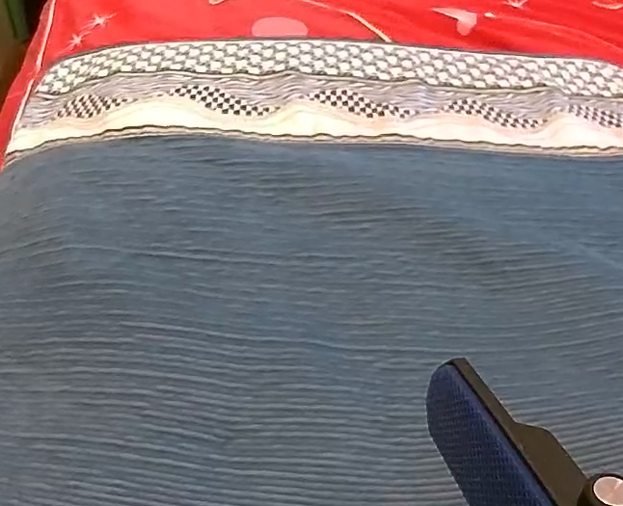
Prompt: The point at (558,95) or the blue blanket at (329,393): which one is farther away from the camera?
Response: It would be the point at (558,95).

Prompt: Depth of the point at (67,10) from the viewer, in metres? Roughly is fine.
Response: That's 0.71 metres.

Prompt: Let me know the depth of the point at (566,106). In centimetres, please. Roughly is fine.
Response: Depth: 53 centimetres.

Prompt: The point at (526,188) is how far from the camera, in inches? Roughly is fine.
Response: I'd estimate 17 inches.

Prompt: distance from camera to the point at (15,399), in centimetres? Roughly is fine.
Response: Its depth is about 29 centimetres.

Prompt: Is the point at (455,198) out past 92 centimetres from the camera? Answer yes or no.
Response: No.

